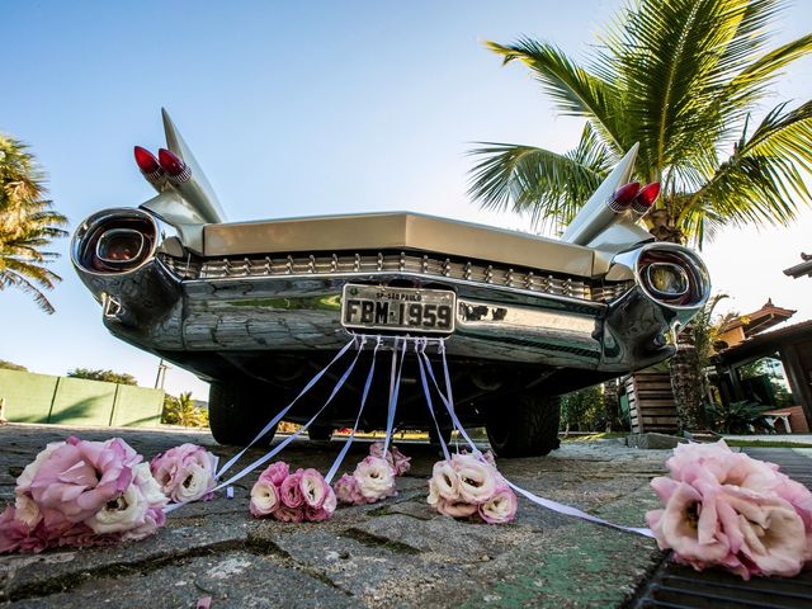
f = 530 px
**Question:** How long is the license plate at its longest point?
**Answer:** 1.2 feet

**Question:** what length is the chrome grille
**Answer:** 5.3 feet

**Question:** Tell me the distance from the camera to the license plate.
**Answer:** 5.6 feet

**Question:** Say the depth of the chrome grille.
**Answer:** 5.9 feet

